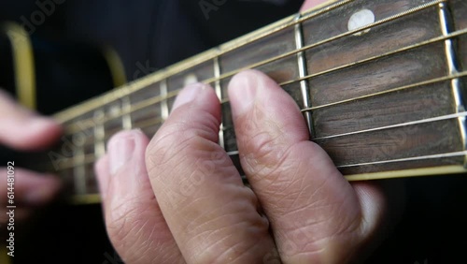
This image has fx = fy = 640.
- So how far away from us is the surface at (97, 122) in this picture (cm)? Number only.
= 28.0
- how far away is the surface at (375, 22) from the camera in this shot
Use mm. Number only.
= 171
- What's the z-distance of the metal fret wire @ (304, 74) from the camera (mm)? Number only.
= 187
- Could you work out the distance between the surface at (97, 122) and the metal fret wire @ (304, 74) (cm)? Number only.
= 12.3
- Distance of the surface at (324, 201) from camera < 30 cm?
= yes
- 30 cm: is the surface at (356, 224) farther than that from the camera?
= no
